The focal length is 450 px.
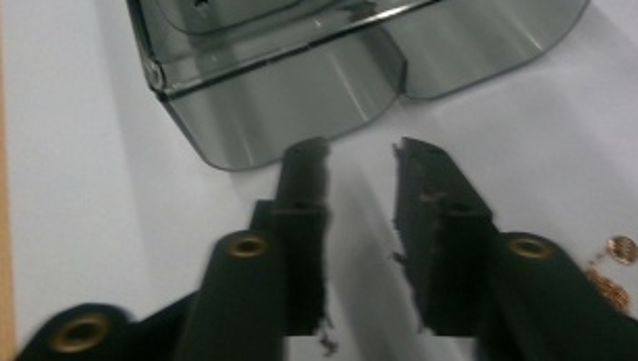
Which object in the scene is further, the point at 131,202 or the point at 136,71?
the point at 136,71

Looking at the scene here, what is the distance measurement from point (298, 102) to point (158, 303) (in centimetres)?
6.6

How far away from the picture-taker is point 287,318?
7.0cm

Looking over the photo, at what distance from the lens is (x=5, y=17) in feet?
0.59

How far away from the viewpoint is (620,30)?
0.494 ft

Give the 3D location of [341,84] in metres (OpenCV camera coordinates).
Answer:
(0.006, -0.025, 0.117)

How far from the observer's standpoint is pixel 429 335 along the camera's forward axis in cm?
11.5

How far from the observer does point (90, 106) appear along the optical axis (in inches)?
6.15

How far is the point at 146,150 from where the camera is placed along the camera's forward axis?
146mm

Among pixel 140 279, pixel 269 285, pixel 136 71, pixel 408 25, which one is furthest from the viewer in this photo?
pixel 136 71

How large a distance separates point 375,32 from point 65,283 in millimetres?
109

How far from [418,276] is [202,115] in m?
0.06

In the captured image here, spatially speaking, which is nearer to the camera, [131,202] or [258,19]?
[131,202]

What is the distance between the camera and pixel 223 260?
6.9cm

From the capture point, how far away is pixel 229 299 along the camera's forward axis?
61 millimetres

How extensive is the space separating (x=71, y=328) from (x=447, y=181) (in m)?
0.06

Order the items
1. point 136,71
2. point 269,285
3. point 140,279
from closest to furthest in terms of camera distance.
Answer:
point 269,285 → point 140,279 → point 136,71

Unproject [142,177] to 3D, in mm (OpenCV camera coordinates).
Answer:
(-55, -1, 142)

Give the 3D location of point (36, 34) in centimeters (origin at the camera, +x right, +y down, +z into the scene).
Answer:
(-11.2, -5.8, 17.5)

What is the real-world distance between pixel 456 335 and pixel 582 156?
0.08m

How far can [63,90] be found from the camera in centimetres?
16.1

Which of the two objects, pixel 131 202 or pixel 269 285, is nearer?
pixel 269 285

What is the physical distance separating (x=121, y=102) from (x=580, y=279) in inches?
5.73
